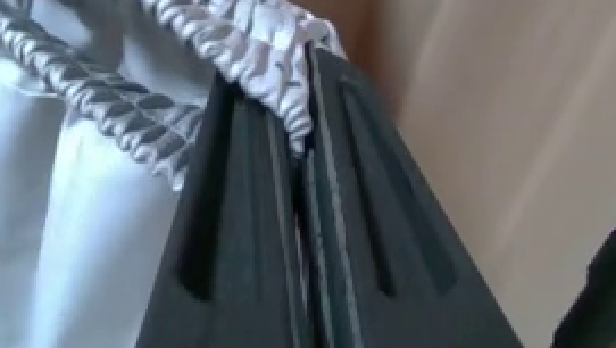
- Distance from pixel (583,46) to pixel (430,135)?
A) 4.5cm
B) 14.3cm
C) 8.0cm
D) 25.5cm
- B
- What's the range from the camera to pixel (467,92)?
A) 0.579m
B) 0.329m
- A
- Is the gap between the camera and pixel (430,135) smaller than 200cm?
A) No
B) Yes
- B
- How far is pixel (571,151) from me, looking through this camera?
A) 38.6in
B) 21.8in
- B
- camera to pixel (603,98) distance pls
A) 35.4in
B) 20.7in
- B
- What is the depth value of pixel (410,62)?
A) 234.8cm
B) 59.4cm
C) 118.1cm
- B
